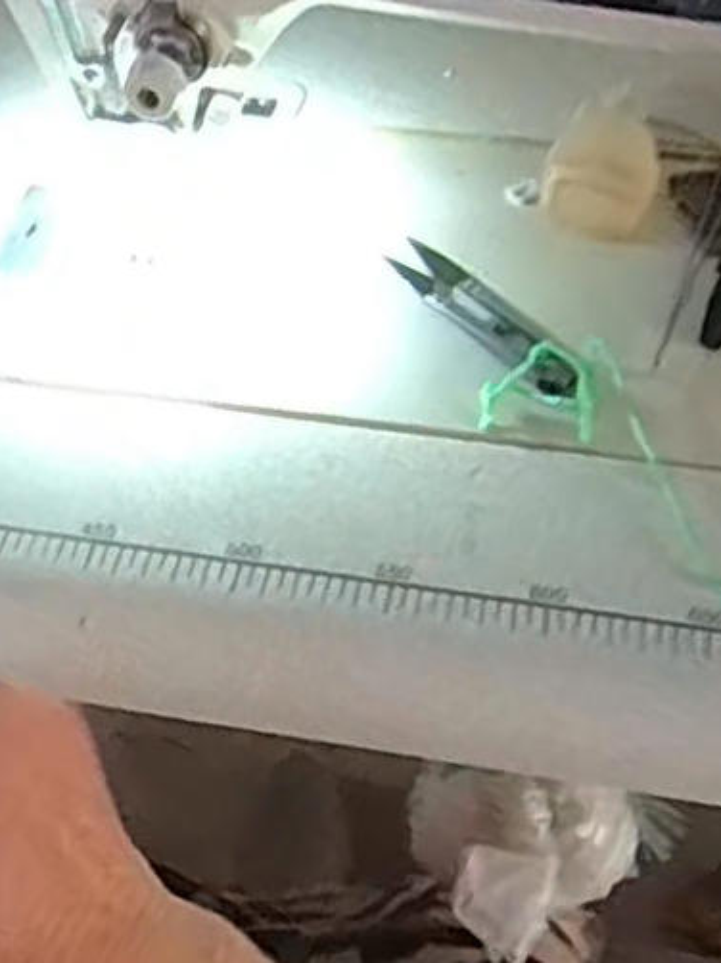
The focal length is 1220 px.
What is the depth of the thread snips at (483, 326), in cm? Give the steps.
Opposite edges: (407, 242), (579, 383)
Physical size ≈ 8.4 cm
Size in the image = √((579 − 407)² + (383 − 242)²) = 222 px
Distance = focal length × physical size ÷ size in the image = 1220 × 8.4 ÷ 222 = 46.2 cm
